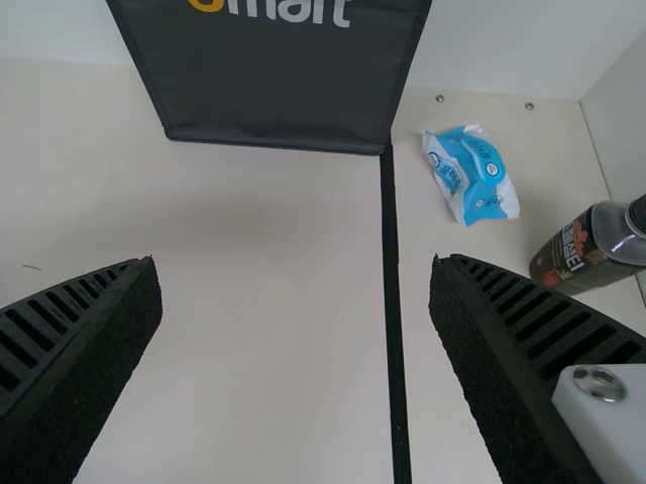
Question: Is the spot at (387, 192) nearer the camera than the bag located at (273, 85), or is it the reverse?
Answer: bag located at (273, 85)

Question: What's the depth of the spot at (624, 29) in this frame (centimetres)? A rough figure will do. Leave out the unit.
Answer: 51

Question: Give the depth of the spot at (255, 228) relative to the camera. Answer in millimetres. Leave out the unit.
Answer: 479

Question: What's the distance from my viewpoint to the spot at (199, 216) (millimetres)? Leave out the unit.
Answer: 480

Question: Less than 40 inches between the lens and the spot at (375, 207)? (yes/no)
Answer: yes

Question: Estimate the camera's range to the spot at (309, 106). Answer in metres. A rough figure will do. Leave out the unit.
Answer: 0.47

